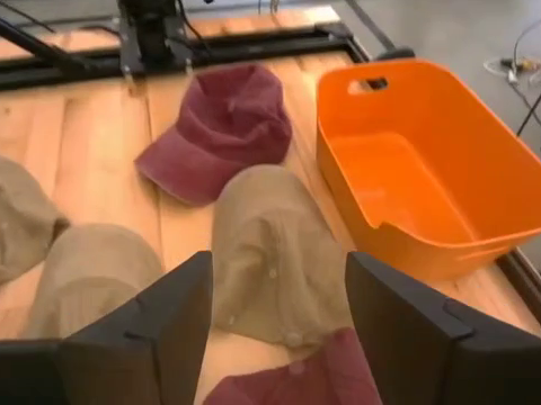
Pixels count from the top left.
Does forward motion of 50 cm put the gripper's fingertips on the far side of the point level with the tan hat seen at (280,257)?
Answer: yep
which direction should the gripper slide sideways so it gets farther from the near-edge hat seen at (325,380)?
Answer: left
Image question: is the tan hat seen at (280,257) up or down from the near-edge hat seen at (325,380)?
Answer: up
